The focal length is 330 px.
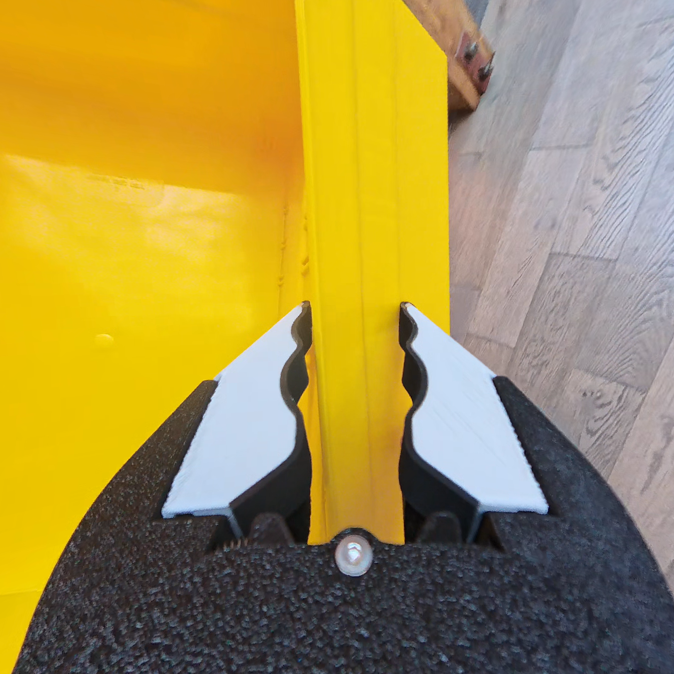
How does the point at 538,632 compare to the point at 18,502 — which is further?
the point at 18,502

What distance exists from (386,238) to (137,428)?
173 mm

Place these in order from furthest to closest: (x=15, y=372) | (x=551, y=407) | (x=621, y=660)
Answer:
(x=551, y=407) → (x=15, y=372) → (x=621, y=660)

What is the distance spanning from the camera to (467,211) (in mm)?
1172

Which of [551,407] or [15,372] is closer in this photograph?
[15,372]

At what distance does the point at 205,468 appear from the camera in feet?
0.232

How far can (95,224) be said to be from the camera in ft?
0.618

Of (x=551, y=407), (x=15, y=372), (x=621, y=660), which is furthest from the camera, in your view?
(x=551, y=407)

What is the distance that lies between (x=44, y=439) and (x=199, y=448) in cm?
16.8

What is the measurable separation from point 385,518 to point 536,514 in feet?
0.364

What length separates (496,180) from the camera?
1.099 meters

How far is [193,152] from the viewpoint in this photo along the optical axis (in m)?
0.203

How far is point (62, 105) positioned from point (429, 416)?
0.772 ft

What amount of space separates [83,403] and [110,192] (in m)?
0.115

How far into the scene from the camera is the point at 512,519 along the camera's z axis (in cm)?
5.8

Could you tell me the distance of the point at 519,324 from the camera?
1.007 meters

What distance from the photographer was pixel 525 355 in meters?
0.987

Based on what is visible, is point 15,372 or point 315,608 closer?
point 315,608

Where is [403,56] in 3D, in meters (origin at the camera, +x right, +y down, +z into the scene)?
(0.030, -0.119, 0.142)

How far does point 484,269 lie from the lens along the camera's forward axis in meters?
1.108

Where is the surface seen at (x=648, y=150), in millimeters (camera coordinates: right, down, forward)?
(801, -476, 806)

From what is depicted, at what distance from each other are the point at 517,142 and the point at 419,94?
1188mm

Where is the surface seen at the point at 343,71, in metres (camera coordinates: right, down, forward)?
(0.003, -0.100, 0.128)
